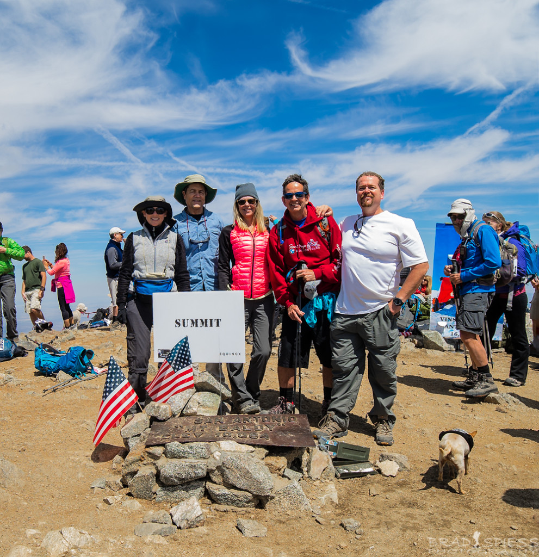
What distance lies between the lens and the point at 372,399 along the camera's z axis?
662 centimetres

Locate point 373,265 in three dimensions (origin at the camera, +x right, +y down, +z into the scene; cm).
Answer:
(111, -14, 471)

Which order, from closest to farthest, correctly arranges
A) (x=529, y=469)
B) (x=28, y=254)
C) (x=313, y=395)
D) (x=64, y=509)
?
(x=64, y=509) < (x=529, y=469) < (x=313, y=395) < (x=28, y=254)

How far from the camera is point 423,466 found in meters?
4.46

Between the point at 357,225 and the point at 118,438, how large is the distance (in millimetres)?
3666

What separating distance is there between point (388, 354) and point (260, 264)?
5.73 feet

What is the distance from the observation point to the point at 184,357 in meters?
4.77

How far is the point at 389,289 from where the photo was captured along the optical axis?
4758 millimetres

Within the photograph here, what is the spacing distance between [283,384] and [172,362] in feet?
4.42

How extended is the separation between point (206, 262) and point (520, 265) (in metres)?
5.42

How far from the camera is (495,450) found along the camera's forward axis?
4.85m

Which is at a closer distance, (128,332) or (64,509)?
(64,509)

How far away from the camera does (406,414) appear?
6.01 meters

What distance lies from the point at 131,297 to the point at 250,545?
315 cm

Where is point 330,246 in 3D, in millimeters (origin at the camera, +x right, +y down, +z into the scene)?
(693, -365, 5012)

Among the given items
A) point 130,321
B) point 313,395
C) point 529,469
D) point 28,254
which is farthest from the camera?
point 28,254

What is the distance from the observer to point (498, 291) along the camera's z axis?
734 cm

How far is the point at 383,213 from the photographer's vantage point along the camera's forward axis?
15.8ft

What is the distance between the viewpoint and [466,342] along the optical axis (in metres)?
6.54

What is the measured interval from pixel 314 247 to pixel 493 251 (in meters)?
2.84

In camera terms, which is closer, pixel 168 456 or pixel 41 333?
pixel 168 456

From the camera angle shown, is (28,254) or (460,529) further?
(28,254)

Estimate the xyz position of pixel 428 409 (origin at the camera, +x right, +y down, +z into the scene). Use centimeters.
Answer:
(224, 184, 625)
